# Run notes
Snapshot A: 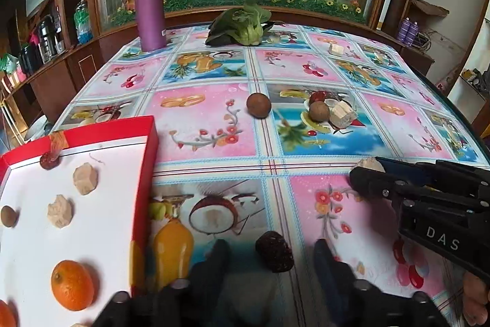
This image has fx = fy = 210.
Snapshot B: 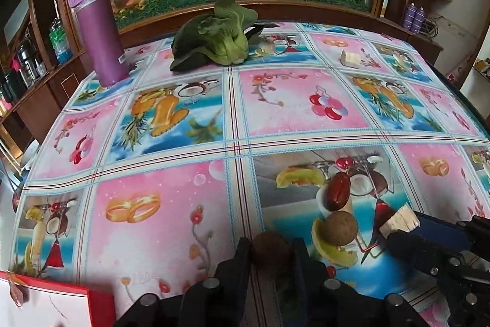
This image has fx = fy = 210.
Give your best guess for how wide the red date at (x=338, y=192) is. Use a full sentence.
Width-wise, the red date at (x=338, y=192) comes in at 17 mm.
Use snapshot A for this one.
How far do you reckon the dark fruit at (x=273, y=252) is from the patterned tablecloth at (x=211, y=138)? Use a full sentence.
The distance of the dark fruit at (x=273, y=252) from the patterned tablecloth at (x=211, y=138) is about 117 mm.
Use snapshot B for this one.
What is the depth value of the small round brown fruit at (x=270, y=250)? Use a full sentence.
The depth at the small round brown fruit at (x=270, y=250) is 111 mm.
